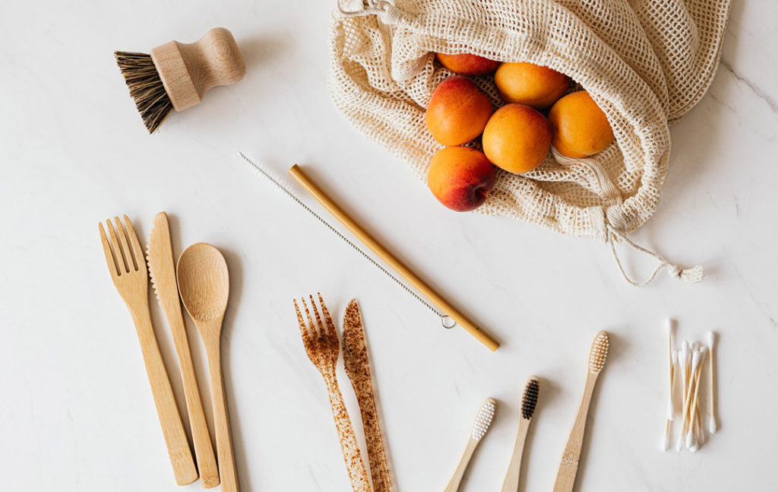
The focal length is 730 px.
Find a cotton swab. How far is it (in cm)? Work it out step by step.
Position in the image: (694, 402)
Edges: (691, 452), (700, 347)
Size in pixels = √((700 − 691)² + (452 − 347)²) = 105 px
Actual size ≈ 7.6 cm
Distance from the camera = focal length × actual size / size in pixels = 730 × 7.6 / 105 = 52.8 cm
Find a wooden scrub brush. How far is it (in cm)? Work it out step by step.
Position in the image: (181, 74)
Edges: (131, 93), (239, 51)
Size in pixels = √((239 − 131)² + (93 − 51)²) = 116 px
Actual size ≈ 8.1 cm
Distance from the camera = focal length × actual size / size in pixels = 730 × 8.1 / 116 = 51.0 cm
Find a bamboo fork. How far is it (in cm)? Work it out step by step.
Position in the image: (139, 309)
Edges: (114, 218), (188, 482)
Size in pixels = √((188 − 114)² + (482 − 218)²) = 274 px
Actual size ≈ 20.1 cm
Distance from the camera = focal length × actual size / size in pixels = 730 × 20.1 / 274 = 53.6 cm
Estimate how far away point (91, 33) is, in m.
0.538
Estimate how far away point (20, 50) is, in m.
0.540
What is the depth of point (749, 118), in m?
0.526
